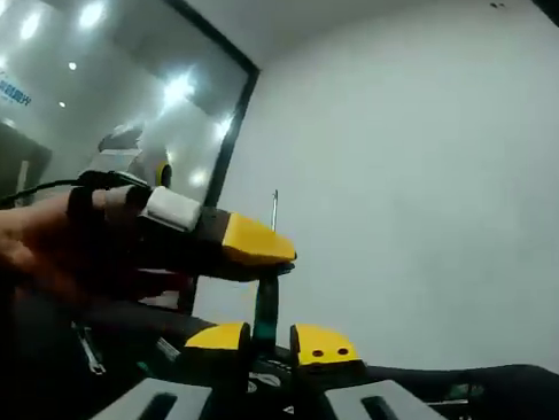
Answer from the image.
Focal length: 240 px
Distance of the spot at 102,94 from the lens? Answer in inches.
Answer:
28.5
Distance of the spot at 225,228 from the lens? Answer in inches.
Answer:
5.0
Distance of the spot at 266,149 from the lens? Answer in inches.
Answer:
42.2
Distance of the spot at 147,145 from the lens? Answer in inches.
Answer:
6.7
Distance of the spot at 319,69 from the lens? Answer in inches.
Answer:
42.9
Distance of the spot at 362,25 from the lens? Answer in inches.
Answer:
41.1
